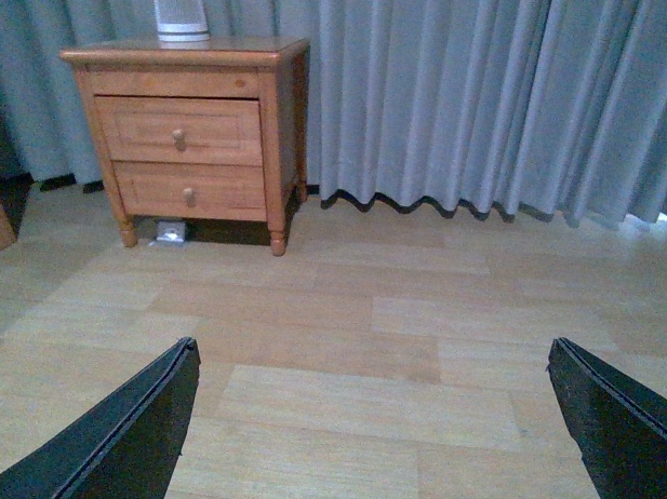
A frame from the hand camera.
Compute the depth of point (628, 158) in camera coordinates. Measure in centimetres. about 106.4 cm
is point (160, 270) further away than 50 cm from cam yes
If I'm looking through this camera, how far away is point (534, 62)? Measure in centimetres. about 104.5 cm
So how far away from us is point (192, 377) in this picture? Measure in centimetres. about 9.7 cm
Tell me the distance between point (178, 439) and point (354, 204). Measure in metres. about 1.341 m
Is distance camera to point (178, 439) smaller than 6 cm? no
